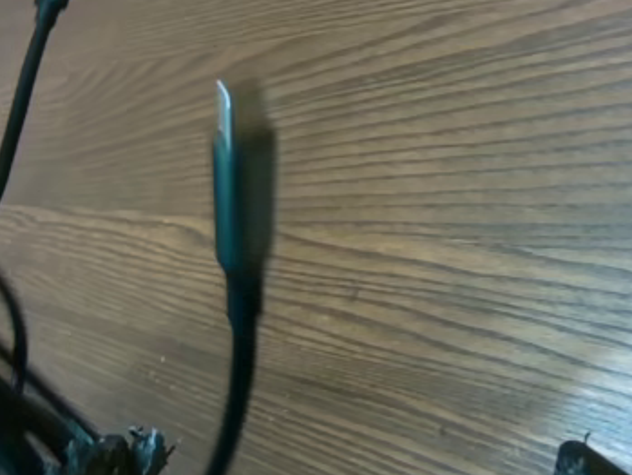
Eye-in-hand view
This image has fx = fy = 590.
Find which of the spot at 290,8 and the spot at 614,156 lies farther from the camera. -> the spot at 290,8
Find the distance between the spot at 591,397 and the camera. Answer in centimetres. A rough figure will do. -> 20 centimetres
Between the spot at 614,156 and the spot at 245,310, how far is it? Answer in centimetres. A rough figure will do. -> 19 centimetres
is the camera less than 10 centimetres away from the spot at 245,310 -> nope
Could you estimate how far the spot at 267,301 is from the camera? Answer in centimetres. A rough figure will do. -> 31 centimetres
